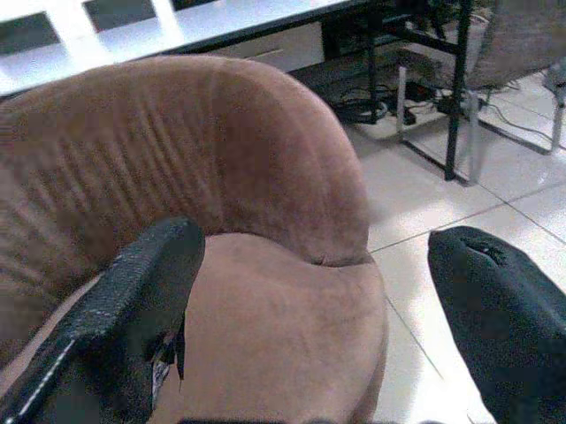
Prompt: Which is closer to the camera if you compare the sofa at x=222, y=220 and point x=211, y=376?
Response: Point x=211, y=376.

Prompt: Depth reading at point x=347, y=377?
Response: 0.530 m.

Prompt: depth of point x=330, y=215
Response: 0.614 m.

